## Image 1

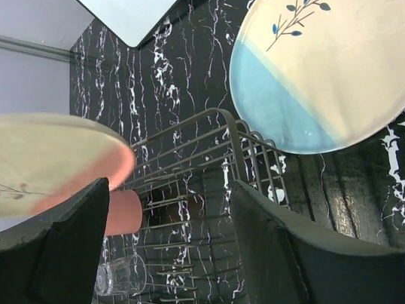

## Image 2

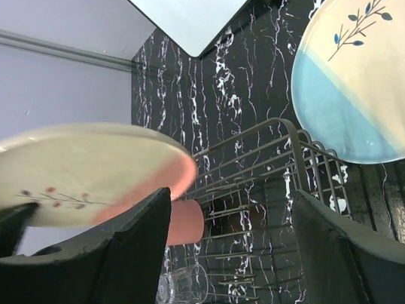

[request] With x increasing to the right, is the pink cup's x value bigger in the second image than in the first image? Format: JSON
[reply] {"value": "yes"}
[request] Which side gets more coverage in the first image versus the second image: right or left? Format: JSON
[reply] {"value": "right"}
